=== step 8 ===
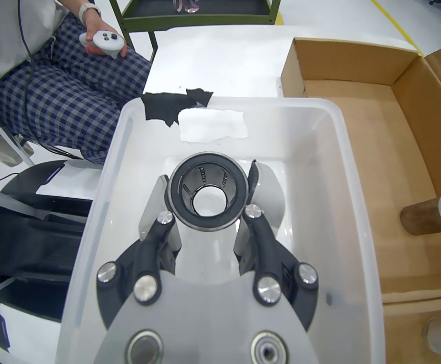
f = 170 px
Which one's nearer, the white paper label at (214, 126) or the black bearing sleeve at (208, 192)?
The white paper label
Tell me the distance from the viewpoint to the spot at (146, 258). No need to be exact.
7cm
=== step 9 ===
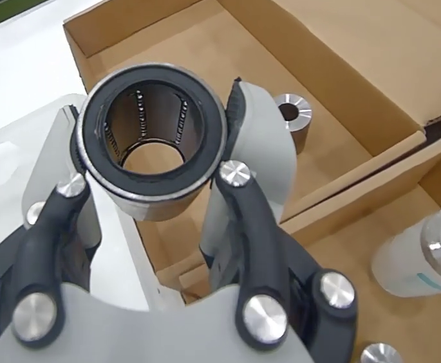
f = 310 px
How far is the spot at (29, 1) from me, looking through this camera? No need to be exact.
72cm
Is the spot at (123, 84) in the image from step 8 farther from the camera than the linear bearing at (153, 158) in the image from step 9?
Yep
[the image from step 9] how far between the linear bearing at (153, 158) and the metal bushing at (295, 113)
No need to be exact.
14cm
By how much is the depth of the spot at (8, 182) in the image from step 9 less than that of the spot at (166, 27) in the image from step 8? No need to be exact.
39cm
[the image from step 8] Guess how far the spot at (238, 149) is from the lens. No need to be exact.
21cm
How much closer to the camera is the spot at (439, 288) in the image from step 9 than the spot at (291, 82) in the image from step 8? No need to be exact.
3cm
